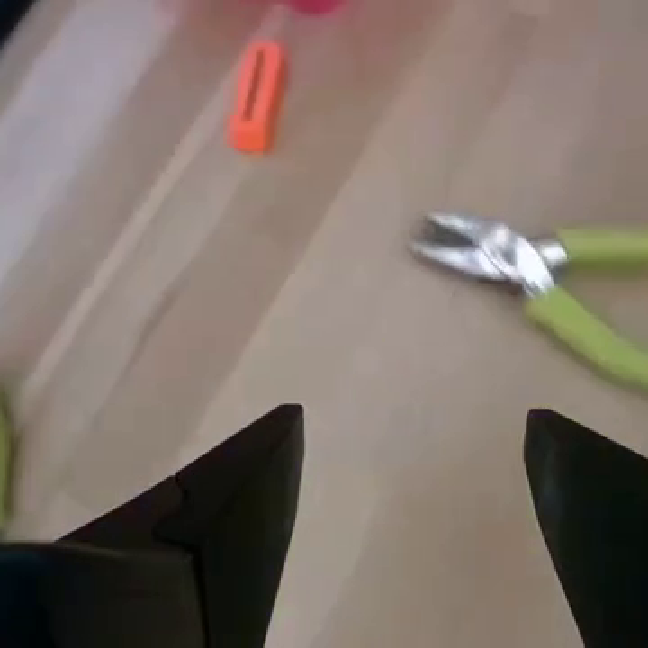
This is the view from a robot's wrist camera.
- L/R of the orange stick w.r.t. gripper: left
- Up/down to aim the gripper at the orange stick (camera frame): up
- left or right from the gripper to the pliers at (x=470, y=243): right
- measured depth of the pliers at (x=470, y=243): 10.1 inches
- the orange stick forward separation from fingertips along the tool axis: 9.2 inches
